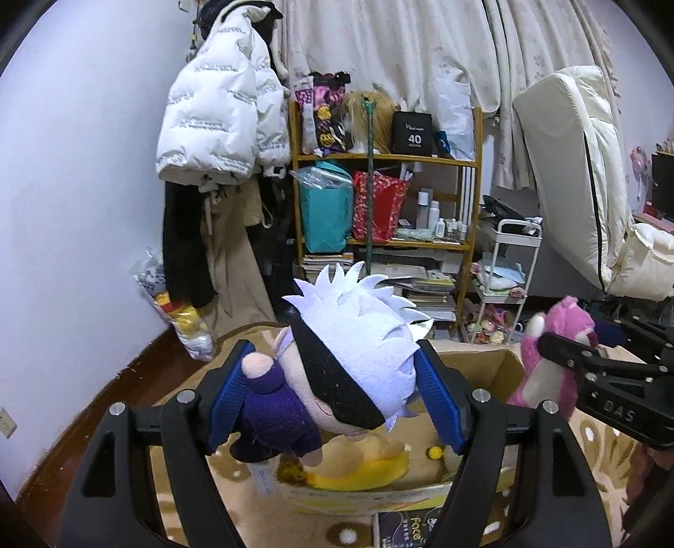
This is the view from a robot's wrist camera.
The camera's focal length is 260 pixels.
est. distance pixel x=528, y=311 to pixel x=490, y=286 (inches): 26.4
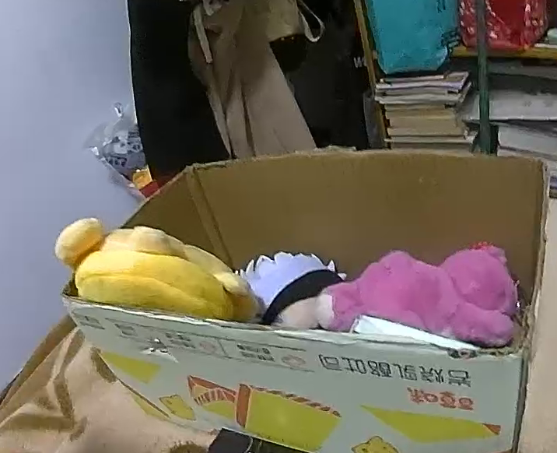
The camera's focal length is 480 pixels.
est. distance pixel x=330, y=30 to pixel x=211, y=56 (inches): 11.6
